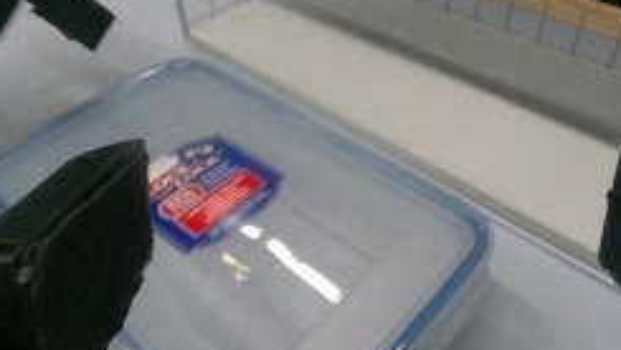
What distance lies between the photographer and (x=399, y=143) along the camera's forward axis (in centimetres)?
31.9

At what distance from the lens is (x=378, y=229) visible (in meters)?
0.199

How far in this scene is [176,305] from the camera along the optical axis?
18.0 centimetres

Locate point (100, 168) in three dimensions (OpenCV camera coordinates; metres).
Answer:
(-0.030, -0.001, 0.080)

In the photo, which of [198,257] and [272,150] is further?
[272,150]

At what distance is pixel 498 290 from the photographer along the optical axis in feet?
0.848

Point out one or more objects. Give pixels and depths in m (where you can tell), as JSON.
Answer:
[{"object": "rack", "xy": [569, 3]}, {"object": "box", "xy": [254, 247], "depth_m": 0.195}]

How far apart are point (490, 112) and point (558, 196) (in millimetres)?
75

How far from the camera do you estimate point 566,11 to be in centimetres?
44.5

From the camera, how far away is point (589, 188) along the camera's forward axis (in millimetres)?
285

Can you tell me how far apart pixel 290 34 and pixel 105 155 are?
1.133ft

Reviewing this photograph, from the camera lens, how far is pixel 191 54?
1.381 feet

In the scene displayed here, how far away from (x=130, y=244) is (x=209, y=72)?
0.208 m

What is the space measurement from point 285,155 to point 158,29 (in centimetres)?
27.6

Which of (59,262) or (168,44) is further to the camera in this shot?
(168,44)

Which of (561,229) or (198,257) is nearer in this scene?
(198,257)

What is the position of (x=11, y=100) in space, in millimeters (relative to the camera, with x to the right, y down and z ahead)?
(-209, -53, 385)

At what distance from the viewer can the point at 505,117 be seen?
33.1 cm
